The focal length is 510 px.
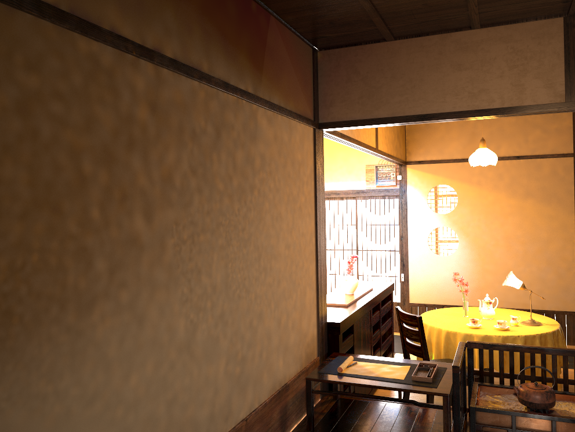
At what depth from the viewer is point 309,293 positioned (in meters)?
3.67

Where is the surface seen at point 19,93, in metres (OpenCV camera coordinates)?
(-0.77, -0.35, 1.47)

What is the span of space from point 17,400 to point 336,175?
21.9 feet

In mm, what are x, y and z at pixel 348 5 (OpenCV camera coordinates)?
(359, -1244, 3013)

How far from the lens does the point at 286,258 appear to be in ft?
10.8

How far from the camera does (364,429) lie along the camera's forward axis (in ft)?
10.8

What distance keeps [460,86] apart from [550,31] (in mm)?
626

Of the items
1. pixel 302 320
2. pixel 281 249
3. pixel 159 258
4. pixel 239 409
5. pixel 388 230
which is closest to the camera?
pixel 159 258

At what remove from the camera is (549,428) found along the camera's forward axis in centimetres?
274

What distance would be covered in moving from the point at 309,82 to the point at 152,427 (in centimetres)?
256

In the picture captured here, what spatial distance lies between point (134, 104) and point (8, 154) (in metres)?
0.59

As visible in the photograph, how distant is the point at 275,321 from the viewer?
10.2ft

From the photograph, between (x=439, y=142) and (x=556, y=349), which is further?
(x=439, y=142)

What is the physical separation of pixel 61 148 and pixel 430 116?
262 centimetres

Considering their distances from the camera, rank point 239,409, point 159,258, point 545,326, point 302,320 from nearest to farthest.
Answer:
point 159,258, point 239,409, point 302,320, point 545,326

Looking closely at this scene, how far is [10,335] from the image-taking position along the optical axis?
4.73 ft

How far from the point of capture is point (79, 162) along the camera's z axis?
1678 millimetres

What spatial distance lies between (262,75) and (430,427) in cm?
243

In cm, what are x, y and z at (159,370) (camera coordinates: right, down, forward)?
(-51, 61, 207)

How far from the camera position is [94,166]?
1.74 meters

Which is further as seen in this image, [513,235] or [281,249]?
[513,235]

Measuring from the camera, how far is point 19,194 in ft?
4.82

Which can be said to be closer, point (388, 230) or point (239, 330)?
point (239, 330)
